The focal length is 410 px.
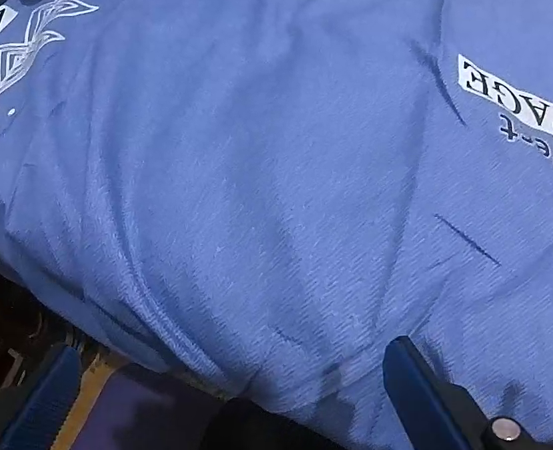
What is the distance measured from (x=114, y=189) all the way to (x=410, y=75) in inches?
7.58

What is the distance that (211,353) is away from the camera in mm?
183

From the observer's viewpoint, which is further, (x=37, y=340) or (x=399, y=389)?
(x=37, y=340)

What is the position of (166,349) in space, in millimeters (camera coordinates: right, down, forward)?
(-54, 62, 194)

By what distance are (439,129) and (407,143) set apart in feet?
0.080

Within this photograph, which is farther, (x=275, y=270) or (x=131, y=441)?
(x=131, y=441)

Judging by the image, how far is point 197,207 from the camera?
0.204 meters

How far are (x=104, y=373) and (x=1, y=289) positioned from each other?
289 millimetres

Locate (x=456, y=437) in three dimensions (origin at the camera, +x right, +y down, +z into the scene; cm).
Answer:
(4.0, 4.4, 7.3)

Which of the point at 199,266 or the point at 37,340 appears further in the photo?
the point at 37,340

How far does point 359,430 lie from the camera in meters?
0.161

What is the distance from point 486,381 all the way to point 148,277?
0.548ft

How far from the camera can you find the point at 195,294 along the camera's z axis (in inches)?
7.31

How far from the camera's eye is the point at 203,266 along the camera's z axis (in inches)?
7.47

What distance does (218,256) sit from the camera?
0.627 feet

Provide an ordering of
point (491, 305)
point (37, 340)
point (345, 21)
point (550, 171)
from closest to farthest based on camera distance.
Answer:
point (491, 305) < point (550, 171) < point (345, 21) < point (37, 340)

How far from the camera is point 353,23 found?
274 mm

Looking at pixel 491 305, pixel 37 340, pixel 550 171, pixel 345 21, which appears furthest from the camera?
pixel 37 340

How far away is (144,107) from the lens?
0.789 feet

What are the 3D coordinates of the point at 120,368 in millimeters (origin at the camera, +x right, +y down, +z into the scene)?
(-281, 263, 681)

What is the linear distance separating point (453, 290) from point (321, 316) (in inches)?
2.40

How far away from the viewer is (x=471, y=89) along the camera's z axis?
236mm

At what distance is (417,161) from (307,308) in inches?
3.86
